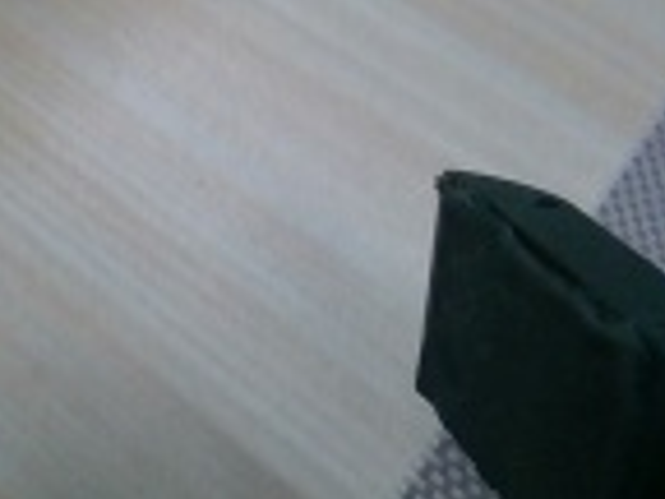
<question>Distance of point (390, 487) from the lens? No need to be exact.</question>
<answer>13cm</answer>
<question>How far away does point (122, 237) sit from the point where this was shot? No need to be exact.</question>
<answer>14cm</answer>
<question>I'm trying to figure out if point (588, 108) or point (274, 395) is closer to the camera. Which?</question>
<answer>point (274, 395)</answer>
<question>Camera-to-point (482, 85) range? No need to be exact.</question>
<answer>17cm</answer>
